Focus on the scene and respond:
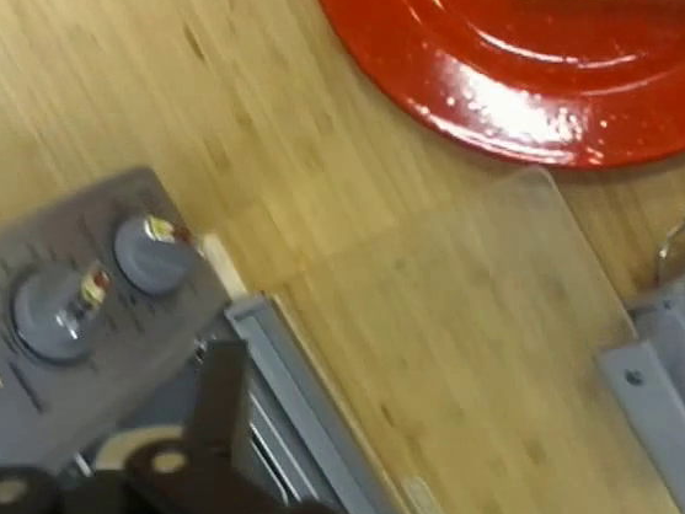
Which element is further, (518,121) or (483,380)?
(483,380)

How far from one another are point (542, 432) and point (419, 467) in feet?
0.244

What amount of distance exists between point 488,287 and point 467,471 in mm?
111

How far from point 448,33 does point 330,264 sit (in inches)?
5.52

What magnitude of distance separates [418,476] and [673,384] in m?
0.196

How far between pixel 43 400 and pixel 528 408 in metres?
0.259

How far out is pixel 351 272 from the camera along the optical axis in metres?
0.492

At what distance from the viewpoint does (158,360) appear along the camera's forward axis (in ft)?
1.292

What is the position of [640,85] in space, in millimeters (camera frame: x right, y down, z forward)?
(134, -77, 408)

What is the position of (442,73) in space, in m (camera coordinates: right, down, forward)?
(0.047, -0.087, 0.429)

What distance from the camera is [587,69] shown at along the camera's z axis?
0.417 metres

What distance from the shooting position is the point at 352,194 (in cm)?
47.9

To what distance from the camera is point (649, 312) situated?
0.399m

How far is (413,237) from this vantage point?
1.561ft

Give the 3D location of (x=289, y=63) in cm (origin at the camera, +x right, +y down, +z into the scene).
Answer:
(-2.7, -10.0, 46.6)

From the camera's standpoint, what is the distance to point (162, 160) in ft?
1.655

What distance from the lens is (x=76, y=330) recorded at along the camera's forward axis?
0.344m

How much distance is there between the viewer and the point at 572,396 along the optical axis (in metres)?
0.475

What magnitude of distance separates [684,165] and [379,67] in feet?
0.493

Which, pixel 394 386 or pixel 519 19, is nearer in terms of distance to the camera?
pixel 519 19
